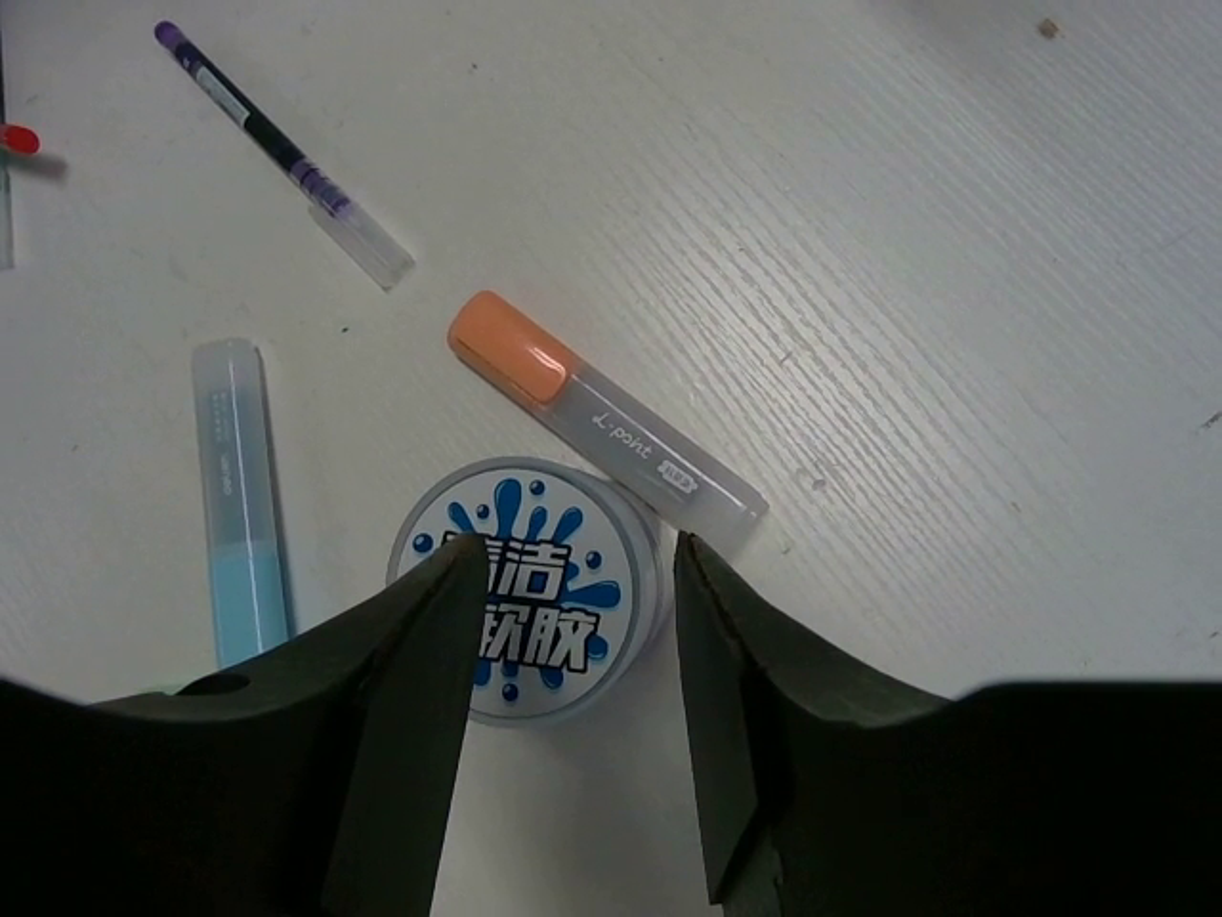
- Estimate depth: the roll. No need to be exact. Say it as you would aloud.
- Eighteen centimetres.
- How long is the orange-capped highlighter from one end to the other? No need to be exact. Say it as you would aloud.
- Twelve centimetres.
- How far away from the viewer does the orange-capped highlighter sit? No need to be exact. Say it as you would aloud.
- Twenty-four centimetres.
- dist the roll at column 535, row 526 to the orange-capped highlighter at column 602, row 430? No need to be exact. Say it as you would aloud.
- Seven centimetres.
